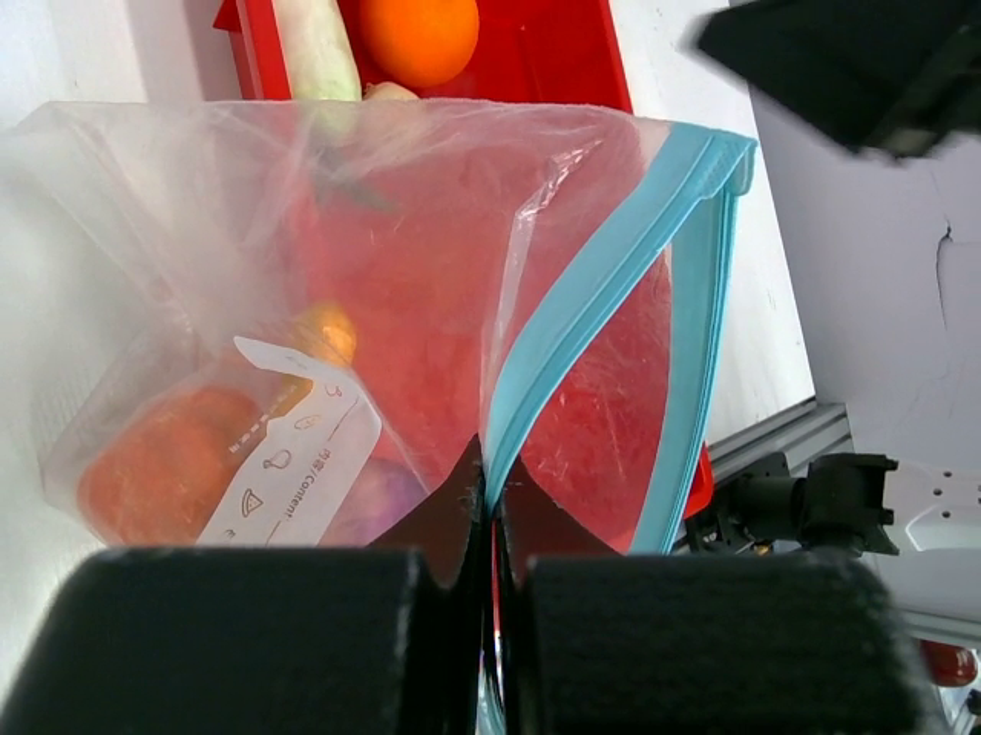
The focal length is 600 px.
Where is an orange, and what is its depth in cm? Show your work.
Position in the image: (420, 39)
Edge pixels: (367, 44), (475, 44)
Size in pixels = 475 - 367 = 108 px
Actual size ~ 7.0 cm
Distance from the camera = focal length * actual size / size in pixels = 600 * 7.0 / 108 = 38.9 cm
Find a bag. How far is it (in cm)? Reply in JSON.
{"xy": [322, 291], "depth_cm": 24.7}
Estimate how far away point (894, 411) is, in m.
0.785
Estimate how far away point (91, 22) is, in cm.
30.2
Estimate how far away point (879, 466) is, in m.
0.510
